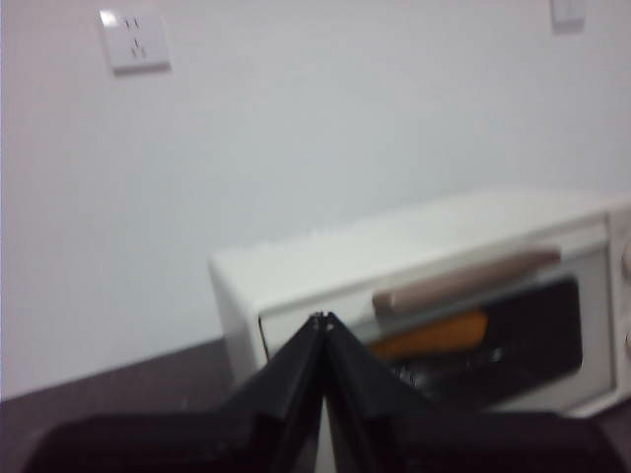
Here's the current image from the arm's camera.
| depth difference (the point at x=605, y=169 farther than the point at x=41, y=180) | 37 cm. |
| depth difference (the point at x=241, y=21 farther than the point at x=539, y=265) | 38 cm. |
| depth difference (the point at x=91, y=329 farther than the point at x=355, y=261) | 35 cm. |
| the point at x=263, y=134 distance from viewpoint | 73 cm. |
